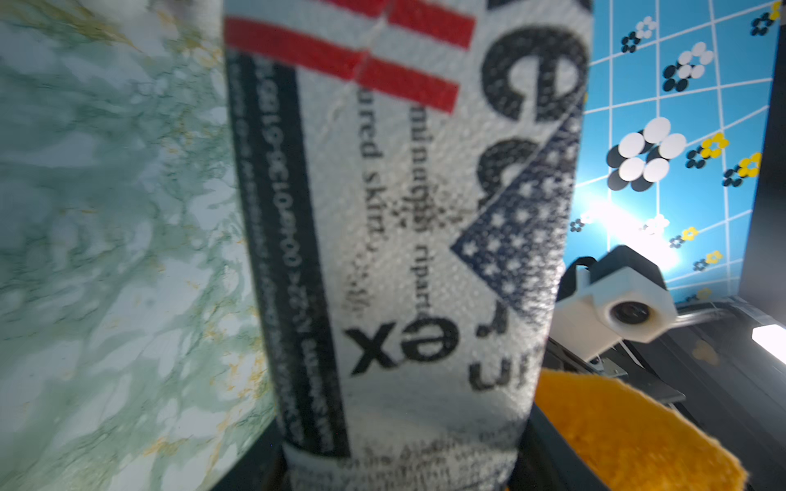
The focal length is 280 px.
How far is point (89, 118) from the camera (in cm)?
28.6
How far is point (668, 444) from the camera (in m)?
0.10
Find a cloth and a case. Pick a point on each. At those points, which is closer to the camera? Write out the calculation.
Cloth: at (629, 434), depth: about 10.3 cm
Case: at (404, 234), depth: about 5.0 cm
Comparison: 5.0 < 10.3
Answer: case
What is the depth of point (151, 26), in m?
0.38
